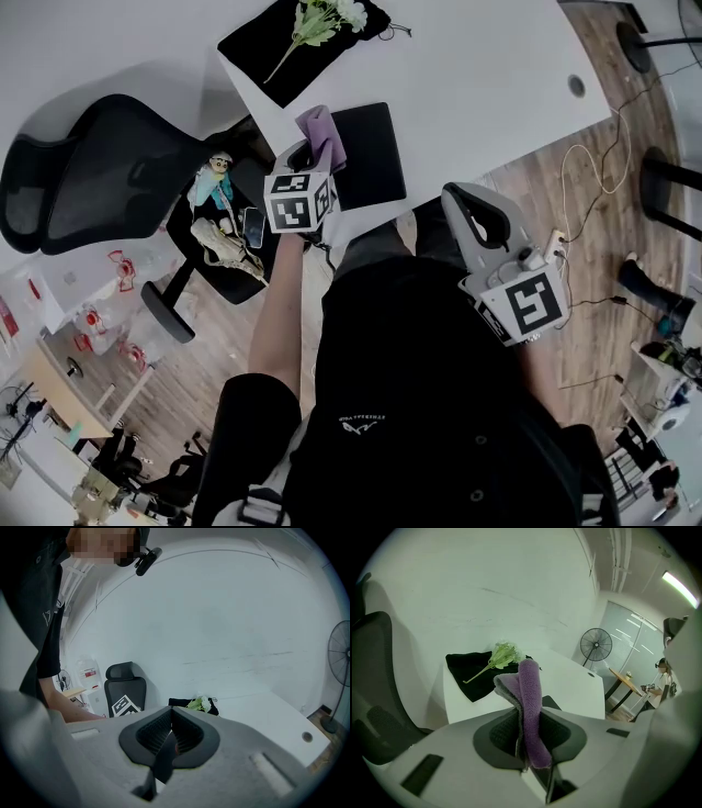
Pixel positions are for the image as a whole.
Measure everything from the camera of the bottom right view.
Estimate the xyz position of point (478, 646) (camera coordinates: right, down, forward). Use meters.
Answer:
(-0.236, -0.109, 0.367)

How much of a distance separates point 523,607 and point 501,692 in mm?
490

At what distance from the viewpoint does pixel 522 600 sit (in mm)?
382

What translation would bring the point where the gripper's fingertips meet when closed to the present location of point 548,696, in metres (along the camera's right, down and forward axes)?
(0.059, 0.036, 0.144)

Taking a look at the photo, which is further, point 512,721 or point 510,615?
point 510,615

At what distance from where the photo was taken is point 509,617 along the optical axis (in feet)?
1.298

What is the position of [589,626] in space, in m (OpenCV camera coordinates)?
(1.667, -1.144, 1.784)

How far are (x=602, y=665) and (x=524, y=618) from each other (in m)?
2.473

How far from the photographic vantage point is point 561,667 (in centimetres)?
52.7

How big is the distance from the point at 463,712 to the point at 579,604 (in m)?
1.489

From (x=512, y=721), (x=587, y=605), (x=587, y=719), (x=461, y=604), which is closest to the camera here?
(x=587, y=719)

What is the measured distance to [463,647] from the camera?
312mm

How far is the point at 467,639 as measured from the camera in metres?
0.310

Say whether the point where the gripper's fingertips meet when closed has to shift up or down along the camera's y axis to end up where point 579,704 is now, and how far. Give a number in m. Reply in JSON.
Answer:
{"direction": "down", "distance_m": 0.084}

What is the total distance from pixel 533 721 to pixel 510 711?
1.22 inches

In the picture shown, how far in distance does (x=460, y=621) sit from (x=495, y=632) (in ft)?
0.566

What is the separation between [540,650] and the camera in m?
0.748

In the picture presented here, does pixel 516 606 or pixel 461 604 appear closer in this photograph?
pixel 461 604

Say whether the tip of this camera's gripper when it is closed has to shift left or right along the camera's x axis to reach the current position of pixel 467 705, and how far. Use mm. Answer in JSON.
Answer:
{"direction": "left", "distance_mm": 157}

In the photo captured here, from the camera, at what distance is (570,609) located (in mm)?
773

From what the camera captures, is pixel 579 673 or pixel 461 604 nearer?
pixel 461 604

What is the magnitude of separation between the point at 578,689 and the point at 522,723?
0.370 m

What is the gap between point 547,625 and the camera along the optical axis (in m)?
0.649

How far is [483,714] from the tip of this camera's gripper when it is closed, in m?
0.138

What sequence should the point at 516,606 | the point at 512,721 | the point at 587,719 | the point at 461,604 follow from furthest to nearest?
the point at 516,606 → the point at 461,604 → the point at 512,721 → the point at 587,719

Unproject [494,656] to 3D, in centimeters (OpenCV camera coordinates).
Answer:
(-12.9, -4.6, 31.2)

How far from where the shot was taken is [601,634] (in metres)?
1.430
